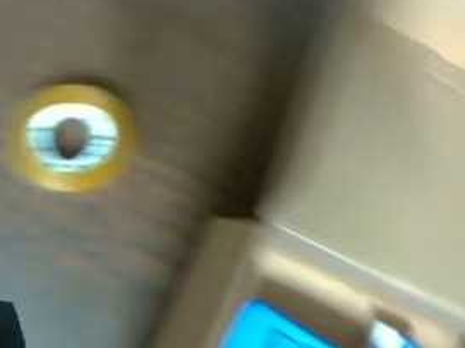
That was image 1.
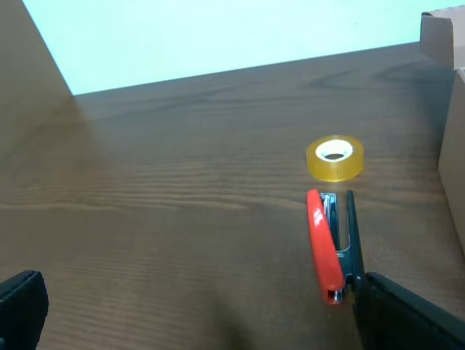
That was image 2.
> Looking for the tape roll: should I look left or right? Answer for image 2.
Right.
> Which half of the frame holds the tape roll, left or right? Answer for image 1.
Left.
